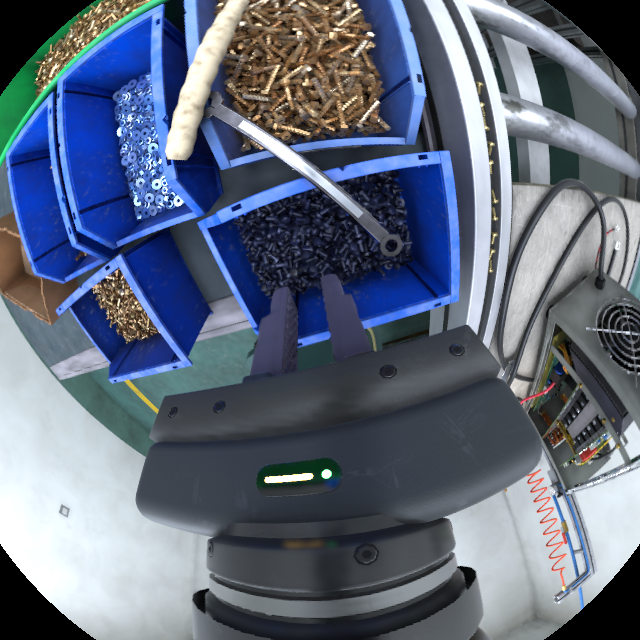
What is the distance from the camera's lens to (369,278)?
0.663 feet

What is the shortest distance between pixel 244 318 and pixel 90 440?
234.4 cm

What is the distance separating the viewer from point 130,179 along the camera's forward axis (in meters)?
0.136

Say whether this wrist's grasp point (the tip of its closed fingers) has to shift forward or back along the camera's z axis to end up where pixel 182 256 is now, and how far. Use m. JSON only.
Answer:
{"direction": "forward", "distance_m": 0.047}

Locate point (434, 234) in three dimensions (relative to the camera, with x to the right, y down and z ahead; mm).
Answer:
(82, -61, 147)

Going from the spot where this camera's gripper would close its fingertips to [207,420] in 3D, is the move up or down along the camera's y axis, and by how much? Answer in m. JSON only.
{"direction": "down", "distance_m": 0.047}

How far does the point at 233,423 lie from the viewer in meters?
0.058

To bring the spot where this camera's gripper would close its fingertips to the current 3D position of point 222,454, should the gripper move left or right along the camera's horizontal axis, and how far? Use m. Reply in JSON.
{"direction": "left", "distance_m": 0.017}

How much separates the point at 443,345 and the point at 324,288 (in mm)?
82

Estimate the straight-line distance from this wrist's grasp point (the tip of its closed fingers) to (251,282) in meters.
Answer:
0.075

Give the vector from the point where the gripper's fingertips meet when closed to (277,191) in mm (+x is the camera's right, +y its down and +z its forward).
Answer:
(-14, -49, -44)

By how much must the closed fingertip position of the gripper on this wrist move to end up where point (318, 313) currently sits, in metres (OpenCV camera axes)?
(0.006, 0.012, 0.031)

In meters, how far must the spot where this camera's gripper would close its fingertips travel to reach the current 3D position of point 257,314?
0.073

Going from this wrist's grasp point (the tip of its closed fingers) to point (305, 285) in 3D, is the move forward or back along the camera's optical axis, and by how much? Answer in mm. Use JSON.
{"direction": "forward", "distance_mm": 54}

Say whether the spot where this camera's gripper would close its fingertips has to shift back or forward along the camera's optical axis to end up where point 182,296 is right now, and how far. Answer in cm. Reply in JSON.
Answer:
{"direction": "forward", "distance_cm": 3.7}

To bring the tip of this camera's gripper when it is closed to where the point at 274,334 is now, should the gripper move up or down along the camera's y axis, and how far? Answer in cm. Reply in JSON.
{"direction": "down", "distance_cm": 2.3}

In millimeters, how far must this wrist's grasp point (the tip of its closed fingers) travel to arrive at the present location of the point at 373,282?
70

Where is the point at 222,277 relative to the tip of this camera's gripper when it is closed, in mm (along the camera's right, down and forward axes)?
(-89, -25, 65)

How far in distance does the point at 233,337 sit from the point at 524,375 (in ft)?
4.084

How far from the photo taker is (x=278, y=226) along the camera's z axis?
174 mm
